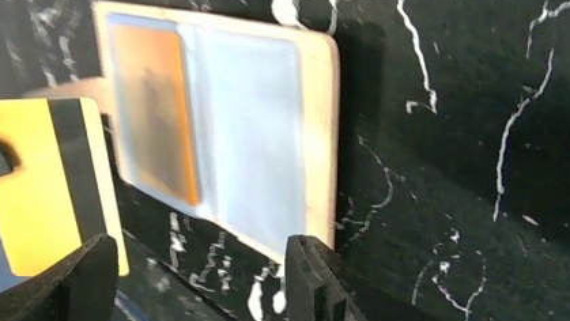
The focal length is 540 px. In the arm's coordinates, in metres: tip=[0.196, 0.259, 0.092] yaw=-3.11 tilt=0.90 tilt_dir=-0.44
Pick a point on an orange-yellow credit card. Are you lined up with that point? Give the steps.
Orange-yellow credit card: at (151, 95)
Going straight down, the gripper lands at: (361, 160)
Gap right in the image ≈ -0.112 m
Gap up in the image ≈ -0.004 m
Image right, in the arm's axes = (cos(yaw), sin(yaw)) = (cos(-3.11), sin(-3.11)) = (-1.000, -0.032)
Image up, in the arm's axes = (-sin(yaw), cos(yaw)) = (0.032, -1.000)
Move = gap right × image right + gap up × image up = -0.112 × (-1.000, -0.032) + (-0.004) × (0.032, -1.000) = (0.112, 0.008) m
New position = tip + move = (0.196, 0.259) + (0.112, 0.008) = (0.308, 0.267) m
Distance to move = √(0.112² + 0.008²) = 0.112 m
Lined up (within 0.02 m)? 0.112 ≥ 0.02, so no
